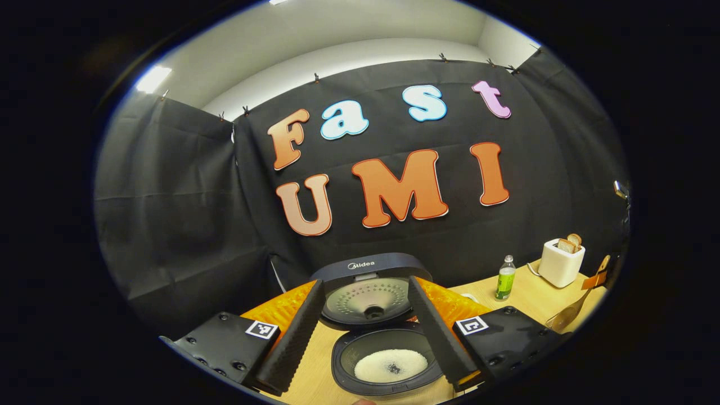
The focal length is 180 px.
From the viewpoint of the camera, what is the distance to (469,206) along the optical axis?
0.672m

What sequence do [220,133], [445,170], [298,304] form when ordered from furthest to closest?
[220,133] > [445,170] > [298,304]

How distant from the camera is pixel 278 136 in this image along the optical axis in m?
0.913

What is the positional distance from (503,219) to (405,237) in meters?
0.487

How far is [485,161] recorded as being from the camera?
64.5 cm

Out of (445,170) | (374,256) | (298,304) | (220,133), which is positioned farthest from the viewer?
(220,133)

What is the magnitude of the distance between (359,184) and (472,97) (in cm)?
80.2

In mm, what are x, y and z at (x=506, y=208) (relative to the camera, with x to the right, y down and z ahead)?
(678, 24, 631)

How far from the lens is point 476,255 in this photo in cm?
66.9

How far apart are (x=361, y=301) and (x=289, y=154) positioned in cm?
88.8

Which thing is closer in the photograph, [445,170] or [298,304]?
[298,304]

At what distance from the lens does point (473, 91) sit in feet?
2.042

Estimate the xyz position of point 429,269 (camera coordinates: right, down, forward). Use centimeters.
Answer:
(30.9, 33.3, 71.6)

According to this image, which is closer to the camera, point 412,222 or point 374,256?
point 374,256

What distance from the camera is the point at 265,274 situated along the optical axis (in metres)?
0.883

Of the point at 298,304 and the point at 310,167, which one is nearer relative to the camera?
the point at 298,304

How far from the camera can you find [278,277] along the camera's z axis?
3.243 ft

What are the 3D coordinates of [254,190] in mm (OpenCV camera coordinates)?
(-640, -92, 946)

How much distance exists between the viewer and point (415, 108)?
704 millimetres

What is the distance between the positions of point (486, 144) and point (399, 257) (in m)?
0.767

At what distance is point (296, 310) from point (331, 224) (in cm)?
75.2

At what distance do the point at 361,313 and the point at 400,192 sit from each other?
55.8 centimetres

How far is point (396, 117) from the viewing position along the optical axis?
2.401ft
